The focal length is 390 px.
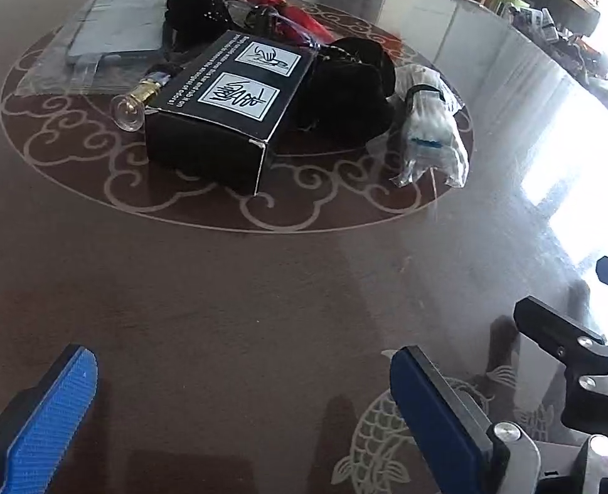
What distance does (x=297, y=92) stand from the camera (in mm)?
188

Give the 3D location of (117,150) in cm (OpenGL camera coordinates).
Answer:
(-9.5, 5.1, -17.9)

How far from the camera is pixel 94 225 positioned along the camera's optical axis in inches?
5.93

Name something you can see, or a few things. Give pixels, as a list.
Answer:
- flat clear bag [118, 26]
- small bottle [140, 104]

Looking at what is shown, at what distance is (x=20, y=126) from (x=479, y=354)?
27.3 cm

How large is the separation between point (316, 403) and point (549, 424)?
0.409ft

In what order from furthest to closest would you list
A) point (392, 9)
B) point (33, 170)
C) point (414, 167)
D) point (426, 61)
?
point (392, 9) > point (426, 61) > point (414, 167) > point (33, 170)

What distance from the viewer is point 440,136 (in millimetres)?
192

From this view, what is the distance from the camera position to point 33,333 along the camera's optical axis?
0.117 metres

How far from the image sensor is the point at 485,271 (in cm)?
19.3

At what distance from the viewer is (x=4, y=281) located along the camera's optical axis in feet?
0.406

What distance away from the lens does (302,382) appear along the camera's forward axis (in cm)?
13.6

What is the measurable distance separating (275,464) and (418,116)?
7.22 inches

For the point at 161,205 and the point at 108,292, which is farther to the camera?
the point at 161,205

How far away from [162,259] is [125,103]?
88mm

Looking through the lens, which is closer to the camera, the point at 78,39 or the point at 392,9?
the point at 78,39

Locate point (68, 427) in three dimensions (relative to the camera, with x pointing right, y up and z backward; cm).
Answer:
(-6.2, -5.0, -8.3)

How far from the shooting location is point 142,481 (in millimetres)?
101
